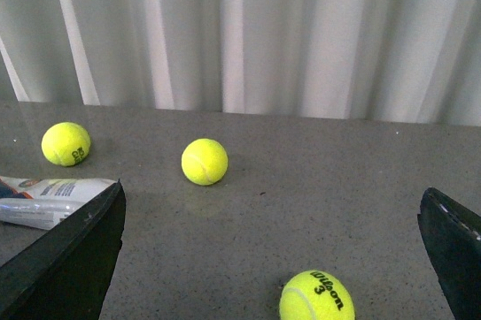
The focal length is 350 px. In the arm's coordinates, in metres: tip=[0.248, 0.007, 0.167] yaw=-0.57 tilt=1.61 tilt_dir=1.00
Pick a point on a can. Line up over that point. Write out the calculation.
Can: at (26, 196)
Where the gripper would land: below the image
Offset right in the image: about -0.252 m
Offset up in the image: about 0.228 m
Image right, in the arm's axes = (cos(yaw), sin(yaw)) = (cos(-0.57), sin(-0.57)) = (0.842, -0.540)
Image up, in the arm's axes = (-sin(yaw), cos(yaw)) = (0.540, 0.842)
Move = offset right * image right + offset up * image up = -0.252 * (0.842, -0.540) + 0.228 * (0.540, 0.842) = (-0.089, 0.328) m
Goal = tip + move = (0.248, 0.007) + (-0.089, 0.328) = (0.159, 0.335) m
Length of the move = sqrt((-0.089)^2 + 0.328^2) = 0.340 m
Lined up before the move (within 0.02 m)? 0.340 >= 0.02, so no
